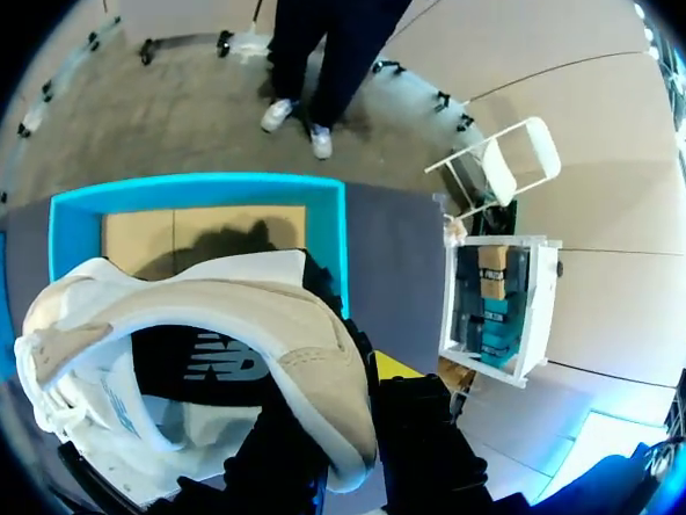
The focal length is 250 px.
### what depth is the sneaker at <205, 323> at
7.2 centimetres from the camera.

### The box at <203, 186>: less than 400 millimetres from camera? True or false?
True

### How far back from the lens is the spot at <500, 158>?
124.1 centimetres from the camera.

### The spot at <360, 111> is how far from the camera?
Somewhere near 129.8 centimetres.

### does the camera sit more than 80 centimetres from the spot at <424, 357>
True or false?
False

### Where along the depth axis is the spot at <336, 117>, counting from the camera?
It's roughly 95.3 centimetres from the lens.

